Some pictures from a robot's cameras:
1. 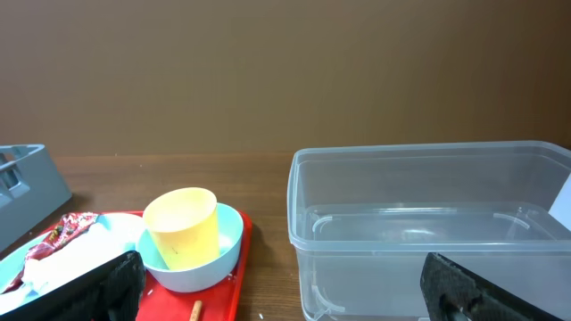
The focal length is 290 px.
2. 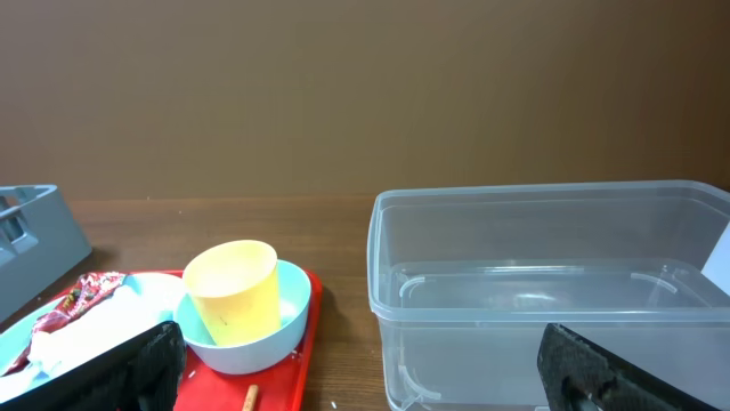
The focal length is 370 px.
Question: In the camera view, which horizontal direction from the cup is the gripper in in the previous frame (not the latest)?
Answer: right

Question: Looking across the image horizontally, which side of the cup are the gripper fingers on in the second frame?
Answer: right

